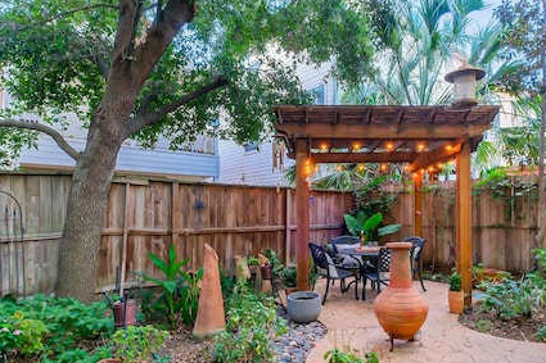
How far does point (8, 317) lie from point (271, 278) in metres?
3.00

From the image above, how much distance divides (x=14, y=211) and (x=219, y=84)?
3.05 meters

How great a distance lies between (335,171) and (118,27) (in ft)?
19.3

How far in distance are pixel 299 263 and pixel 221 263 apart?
1.66 metres

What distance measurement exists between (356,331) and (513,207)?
4.24 m

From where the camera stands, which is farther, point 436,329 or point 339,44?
point 339,44

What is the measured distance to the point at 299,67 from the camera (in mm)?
11243

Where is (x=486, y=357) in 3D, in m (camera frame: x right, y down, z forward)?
(2.08, 1.72, 2.85)

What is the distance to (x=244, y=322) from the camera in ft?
10.2

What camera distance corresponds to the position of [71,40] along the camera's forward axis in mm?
5304

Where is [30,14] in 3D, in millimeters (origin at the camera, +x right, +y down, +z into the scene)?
(-3245, -2248, 5513)

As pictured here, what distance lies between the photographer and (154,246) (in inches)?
208

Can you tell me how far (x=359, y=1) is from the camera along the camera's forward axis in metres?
5.61

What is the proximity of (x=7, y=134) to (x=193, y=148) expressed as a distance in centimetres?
528

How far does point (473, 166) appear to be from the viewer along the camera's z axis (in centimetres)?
840

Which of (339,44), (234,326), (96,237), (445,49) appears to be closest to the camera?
(234,326)

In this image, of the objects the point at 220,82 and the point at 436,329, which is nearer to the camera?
the point at 436,329

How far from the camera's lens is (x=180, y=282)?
4.70 metres

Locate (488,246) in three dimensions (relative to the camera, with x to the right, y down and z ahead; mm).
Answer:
(4317, 1300, 6023)

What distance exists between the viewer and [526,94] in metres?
5.36

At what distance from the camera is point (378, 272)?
4958mm

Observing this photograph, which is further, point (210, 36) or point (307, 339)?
point (210, 36)

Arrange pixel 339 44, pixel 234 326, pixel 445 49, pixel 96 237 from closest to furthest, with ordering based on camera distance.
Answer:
1. pixel 234 326
2. pixel 96 237
3. pixel 339 44
4. pixel 445 49
